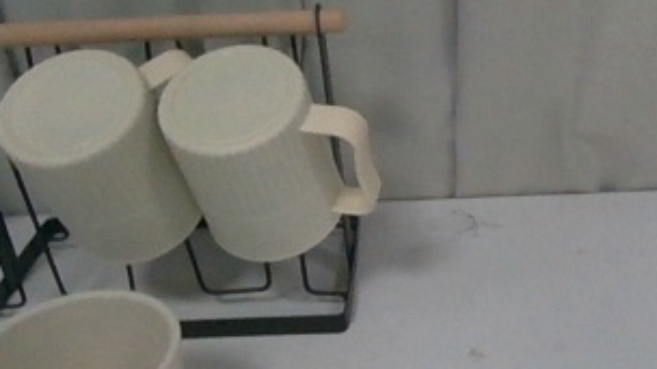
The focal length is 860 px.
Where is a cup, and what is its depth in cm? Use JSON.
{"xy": [247, 132], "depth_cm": 41.8}
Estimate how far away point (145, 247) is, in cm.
47.7
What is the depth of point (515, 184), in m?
0.645
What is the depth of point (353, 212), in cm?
48.4
